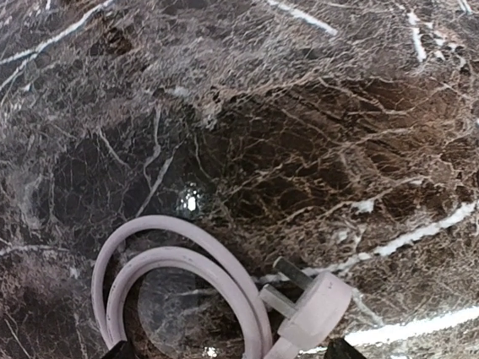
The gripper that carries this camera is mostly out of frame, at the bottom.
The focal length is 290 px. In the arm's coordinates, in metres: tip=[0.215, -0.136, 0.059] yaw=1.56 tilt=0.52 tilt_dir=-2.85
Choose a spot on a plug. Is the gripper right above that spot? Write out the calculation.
Plug: pixel (312, 317)
Spot straight below the gripper: (247, 327)
Offset right in the picture ≈ 0.028 m
Offset up in the picture ≈ 0.009 m
Picture right, in the arm's axes = (cos(yaw), sin(yaw)) = (cos(1.56), sin(1.56)) = (0.011, 1.000)
Picture up, in the arm's axes = (-sin(yaw), cos(yaw)) = (-1.000, 0.011)
Move = offset right × picture right + offset up × picture up = 0.028 × (0.011, 1.000) + 0.009 × (-1.000, 0.011) = (-0.009, 0.028) m
New position = tip + move = (0.215, -0.136) + (-0.009, 0.028) = (0.206, -0.108) m
Length of the move = √((-0.009)² + 0.028²) = 0.029 m
Lined up (within 0.02 m)? 0.029 ≥ 0.02, so no
